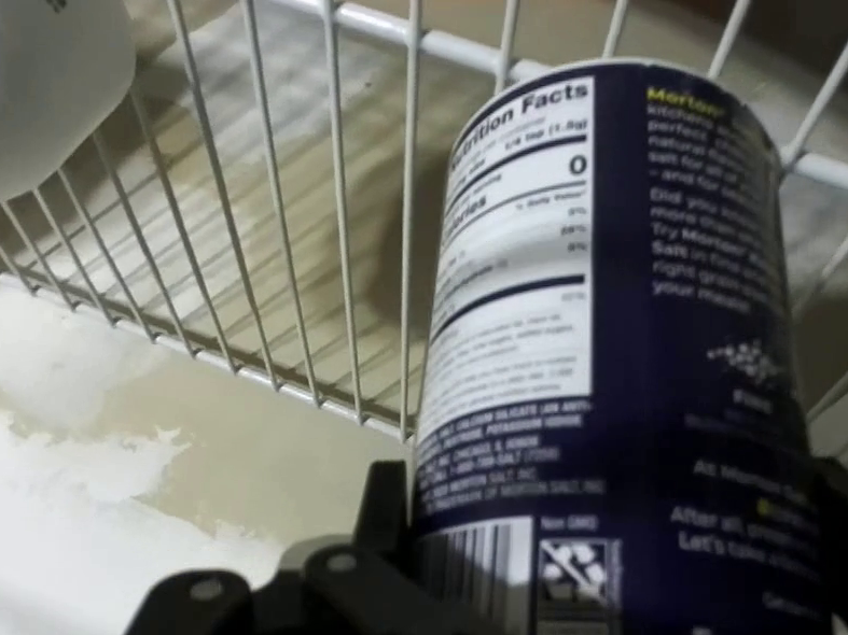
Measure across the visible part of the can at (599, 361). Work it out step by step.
True span ≈ 7.0 cm
Edges: (427, 362), (792, 360)
Apparent span = sqrt((792 - 427)^2 + (362 - 360)^2) = 365 px
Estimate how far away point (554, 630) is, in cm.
11.7
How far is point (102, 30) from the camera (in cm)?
22.6
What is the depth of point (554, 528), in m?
0.123
